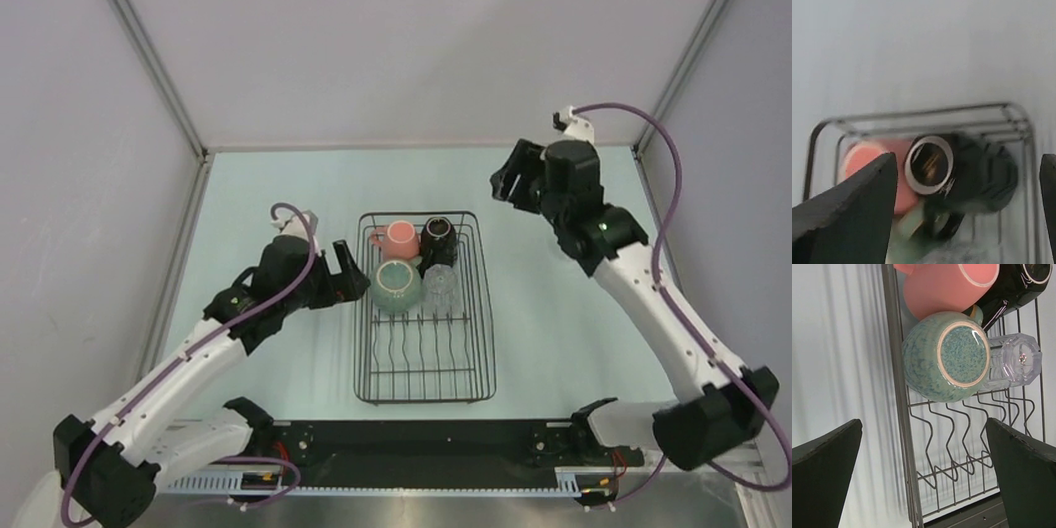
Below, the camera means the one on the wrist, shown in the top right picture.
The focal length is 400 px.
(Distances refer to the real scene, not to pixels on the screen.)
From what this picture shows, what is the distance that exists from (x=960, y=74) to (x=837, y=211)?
42.2cm

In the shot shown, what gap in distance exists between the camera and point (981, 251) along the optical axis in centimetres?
43.3

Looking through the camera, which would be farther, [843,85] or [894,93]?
[843,85]

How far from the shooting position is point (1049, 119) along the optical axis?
1.403 ft

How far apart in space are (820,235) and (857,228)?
0.073ft

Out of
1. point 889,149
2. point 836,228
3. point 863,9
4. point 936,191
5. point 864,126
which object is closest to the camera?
point 836,228

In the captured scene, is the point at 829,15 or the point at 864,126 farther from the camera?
the point at 829,15

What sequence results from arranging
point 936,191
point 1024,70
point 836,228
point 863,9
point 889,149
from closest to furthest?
point 836,228, point 936,191, point 889,149, point 1024,70, point 863,9

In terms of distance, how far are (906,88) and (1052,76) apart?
19.6cm

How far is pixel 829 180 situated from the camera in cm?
56.5

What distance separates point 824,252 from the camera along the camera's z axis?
0.08m

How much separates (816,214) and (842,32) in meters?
0.57

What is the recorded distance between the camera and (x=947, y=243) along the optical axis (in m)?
0.45

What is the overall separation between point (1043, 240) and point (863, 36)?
38.8cm

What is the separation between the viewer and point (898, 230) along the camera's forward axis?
396 millimetres

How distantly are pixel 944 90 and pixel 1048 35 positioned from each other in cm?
14.6

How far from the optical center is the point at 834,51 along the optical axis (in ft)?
2.05

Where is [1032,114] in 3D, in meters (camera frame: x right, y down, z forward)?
(0.123, -0.020, 0.439)

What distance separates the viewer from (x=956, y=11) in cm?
52.4

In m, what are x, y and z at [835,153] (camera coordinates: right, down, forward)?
(-0.123, 0.029, 0.578)

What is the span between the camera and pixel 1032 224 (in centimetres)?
41.3

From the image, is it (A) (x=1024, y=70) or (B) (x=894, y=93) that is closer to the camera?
(A) (x=1024, y=70)

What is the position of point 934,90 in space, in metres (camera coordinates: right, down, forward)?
(0.014, -0.054, 0.514)
